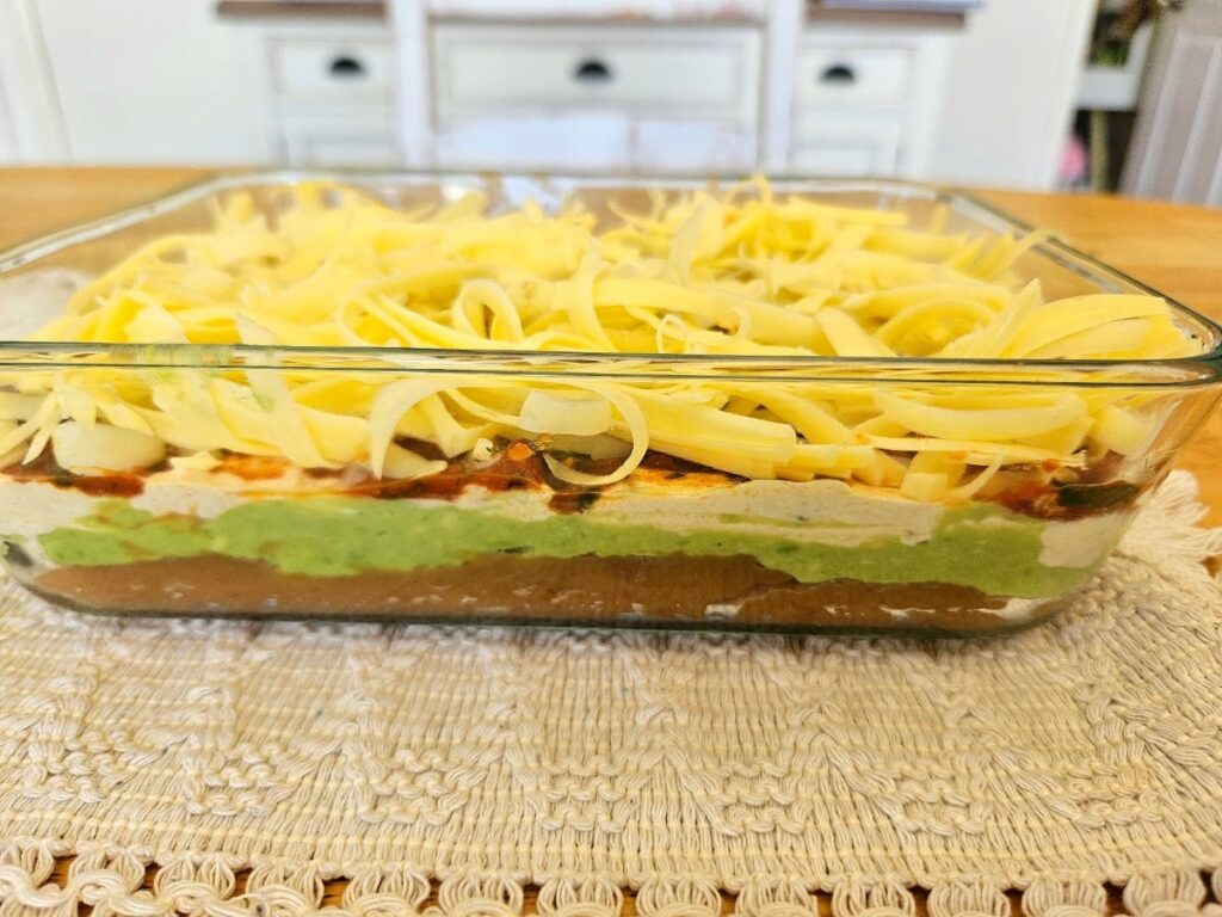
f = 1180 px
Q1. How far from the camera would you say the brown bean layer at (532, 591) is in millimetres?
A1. Looks like 217 millimetres.

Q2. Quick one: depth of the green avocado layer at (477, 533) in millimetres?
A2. 210 millimetres or so.

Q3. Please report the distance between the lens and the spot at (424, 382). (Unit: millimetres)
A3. That's 200 millimetres.

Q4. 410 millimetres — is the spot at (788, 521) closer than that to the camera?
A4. yes

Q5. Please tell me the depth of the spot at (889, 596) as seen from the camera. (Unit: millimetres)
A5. The depth is 215 millimetres.

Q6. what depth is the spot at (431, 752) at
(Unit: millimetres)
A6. Estimated at 194 millimetres.

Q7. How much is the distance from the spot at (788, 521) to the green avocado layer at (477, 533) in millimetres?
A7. Approximately 55 millimetres.

